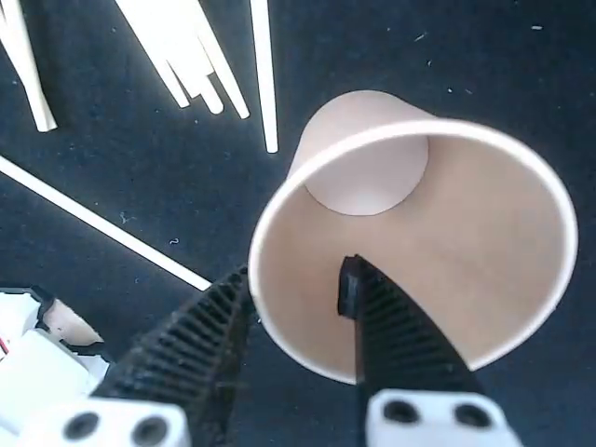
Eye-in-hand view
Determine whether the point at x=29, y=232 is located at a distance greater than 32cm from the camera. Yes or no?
no
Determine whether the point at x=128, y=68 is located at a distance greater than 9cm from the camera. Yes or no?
yes
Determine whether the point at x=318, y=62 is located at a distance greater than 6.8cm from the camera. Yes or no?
yes
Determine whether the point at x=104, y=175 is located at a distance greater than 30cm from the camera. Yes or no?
no
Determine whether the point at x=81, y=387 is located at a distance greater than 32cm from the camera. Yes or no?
no
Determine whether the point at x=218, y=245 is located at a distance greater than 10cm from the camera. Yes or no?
yes
